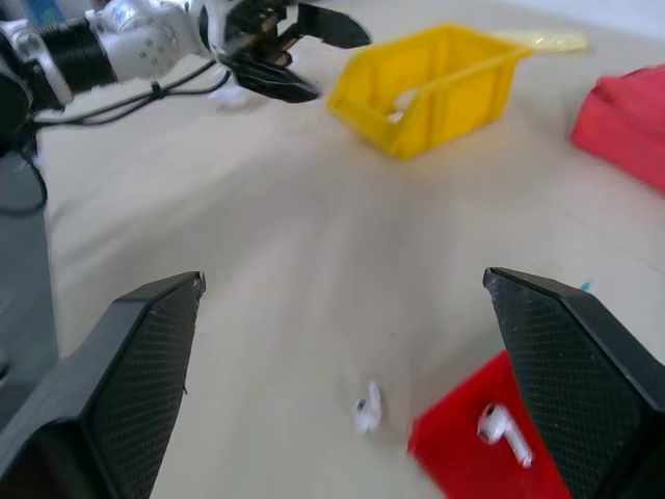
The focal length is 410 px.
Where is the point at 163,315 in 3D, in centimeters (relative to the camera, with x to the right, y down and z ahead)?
(-3.0, 1.3, 7.8)

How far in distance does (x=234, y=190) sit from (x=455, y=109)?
239mm

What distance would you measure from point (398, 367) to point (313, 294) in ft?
0.287

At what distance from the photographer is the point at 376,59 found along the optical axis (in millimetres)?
465

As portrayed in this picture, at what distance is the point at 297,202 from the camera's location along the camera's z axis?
40.2cm

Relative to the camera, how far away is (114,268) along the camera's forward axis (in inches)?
14.32

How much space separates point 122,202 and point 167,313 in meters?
0.399

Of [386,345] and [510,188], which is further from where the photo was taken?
[510,188]

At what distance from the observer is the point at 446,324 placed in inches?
11.43

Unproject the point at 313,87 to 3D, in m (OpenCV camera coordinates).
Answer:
(-0.010, -0.133, 0.345)

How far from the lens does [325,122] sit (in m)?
0.503

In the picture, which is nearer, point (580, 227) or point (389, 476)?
point (389, 476)

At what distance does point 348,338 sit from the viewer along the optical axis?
0.290 meters

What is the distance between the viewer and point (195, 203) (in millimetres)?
417

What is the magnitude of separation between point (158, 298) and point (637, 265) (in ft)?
1.169

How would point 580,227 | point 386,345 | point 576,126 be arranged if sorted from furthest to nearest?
point 576,126 → point 580,227 → point 386,345

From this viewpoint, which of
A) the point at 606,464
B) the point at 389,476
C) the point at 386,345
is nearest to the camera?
the point at 606,464

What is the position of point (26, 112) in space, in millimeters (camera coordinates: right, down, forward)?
(-232, -105, 321)

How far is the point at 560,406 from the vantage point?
2.84 inches

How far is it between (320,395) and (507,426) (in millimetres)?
109

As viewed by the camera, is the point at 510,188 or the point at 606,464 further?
the point at 510,188

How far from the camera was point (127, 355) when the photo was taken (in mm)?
64

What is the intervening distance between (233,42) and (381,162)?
18.4 cm
